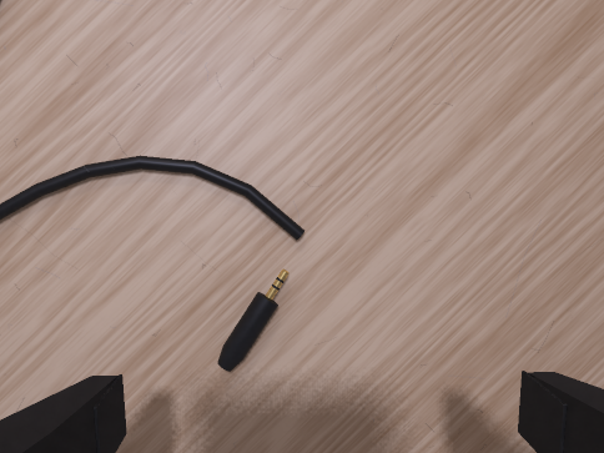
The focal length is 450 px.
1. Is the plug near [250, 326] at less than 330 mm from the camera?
Yes
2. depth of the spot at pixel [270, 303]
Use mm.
182 mm
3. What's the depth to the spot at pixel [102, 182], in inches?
7 in
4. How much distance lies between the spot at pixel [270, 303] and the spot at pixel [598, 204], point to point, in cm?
15 cm
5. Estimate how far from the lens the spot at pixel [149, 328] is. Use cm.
18 cm
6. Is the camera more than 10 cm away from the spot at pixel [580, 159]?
Yes
